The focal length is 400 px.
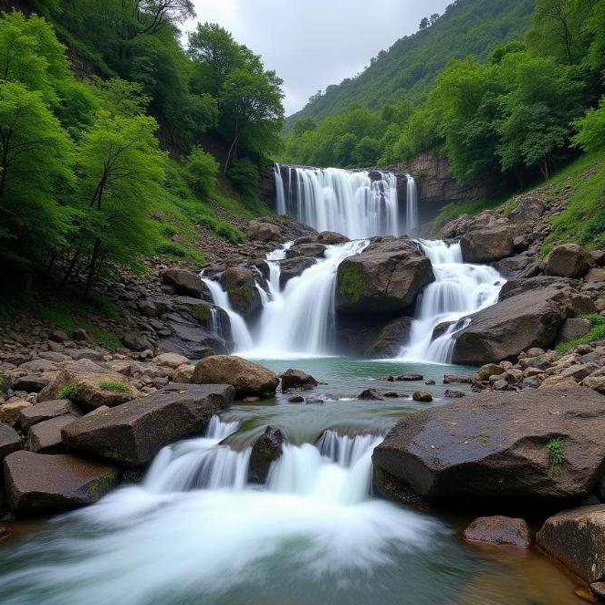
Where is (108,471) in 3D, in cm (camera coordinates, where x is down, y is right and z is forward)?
(234, -269, 568)

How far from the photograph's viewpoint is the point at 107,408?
6513mm

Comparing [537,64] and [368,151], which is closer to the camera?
[537,64]

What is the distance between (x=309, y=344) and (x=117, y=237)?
9.51m

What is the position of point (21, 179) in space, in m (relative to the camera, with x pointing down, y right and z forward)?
(-3.11, -7.07, 10.27)

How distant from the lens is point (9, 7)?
23.4 meters

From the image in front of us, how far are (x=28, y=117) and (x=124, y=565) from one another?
9709 mm

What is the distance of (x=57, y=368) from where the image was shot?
8.85 meters

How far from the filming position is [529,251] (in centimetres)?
1813

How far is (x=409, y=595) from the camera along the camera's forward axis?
3439mm

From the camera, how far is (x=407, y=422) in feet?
18.1

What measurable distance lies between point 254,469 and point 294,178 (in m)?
38.7

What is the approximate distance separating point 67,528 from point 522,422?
5445mm

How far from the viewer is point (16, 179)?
10222mm

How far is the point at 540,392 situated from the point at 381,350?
11.3 meters

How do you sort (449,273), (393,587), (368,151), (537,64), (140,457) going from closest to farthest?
(393,587), (140,457), (449,273), (537,64), (368,151)

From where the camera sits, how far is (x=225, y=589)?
12.4ft

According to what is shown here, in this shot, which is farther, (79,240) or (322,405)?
(79,240)

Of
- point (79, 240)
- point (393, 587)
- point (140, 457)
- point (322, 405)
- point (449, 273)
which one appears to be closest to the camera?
point (393, 587)

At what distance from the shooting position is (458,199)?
118 ft

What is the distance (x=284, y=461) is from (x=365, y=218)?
3505cm

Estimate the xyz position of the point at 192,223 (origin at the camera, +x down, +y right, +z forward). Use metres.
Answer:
(-5.25, -7.25, 26.64)

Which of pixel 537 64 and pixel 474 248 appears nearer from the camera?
pixel 474 248
